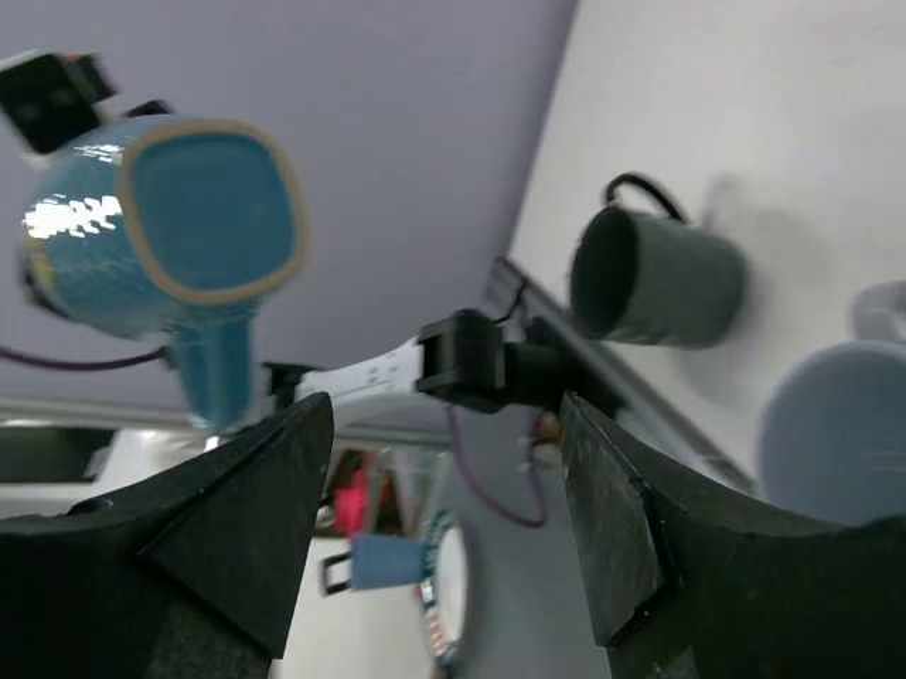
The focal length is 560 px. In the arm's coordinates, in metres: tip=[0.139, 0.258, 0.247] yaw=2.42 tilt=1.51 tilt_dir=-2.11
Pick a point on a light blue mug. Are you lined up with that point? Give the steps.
Light blue mug: at (164, 222)
Going straight down, the gripper lands: right of the image
Offset right in the image ≈ -0.001 m
Offset up in the image ≈ 0.044 m
Image right, in the arm's axes = (cos(yaw), sin(yaw)) = (cos(2.42), sin(2.42)) = (-0.751, 0.661)
Image up, in the arm's axes = (-sin(yaw), cos(yaw)) = (-0.661, -0.751)
Move = offset right × image right + offset up × image up = -0.001 × (-0.751, 0.661) + 0.044 × (-0.661, -0.751) = (-0.028, -0.034) m
Goal = tip + move = (0.139, 0.258) + (-0.028, -0.034) = (0.111, 0.224) m
Length of the move = √((-0.028)² + (-0.034)²) = 0.044 m
Lined up (within 0.02 m)? 0.044 ≥ 0.02, so no
